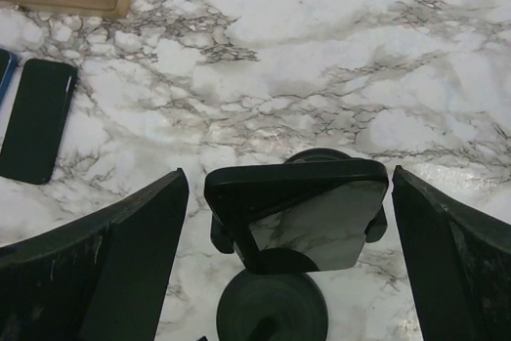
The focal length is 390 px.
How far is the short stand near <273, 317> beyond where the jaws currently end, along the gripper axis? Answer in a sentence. Measured along the approach axis, the fingertips are short of the short stand near <273, 317> by 0.017 meters.
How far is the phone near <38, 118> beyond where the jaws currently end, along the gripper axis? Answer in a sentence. Measured along the approach axis, the fingertips are short of the phone near <38, 118> by 0.221 meters.
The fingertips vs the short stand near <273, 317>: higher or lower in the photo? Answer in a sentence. The fingertips are higher in the photo.
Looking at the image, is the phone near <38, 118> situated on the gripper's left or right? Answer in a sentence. To grasp the phone near <38, 118>, the jaws have to slide left.
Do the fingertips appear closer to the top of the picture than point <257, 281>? Yes.
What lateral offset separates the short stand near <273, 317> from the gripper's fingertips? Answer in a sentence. To line the gripper up with the short stand near <273, 317>, it needs to move 0.024 meters left.
